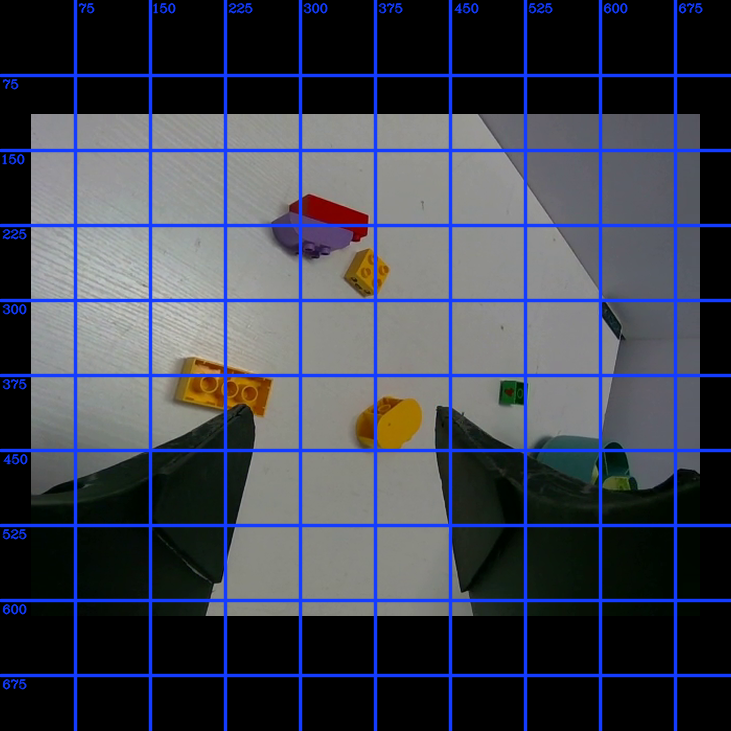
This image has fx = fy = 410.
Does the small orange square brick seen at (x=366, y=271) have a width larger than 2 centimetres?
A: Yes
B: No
A
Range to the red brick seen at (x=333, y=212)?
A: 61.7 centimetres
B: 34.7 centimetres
B
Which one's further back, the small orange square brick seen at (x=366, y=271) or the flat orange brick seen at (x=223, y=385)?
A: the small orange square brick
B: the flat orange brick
A
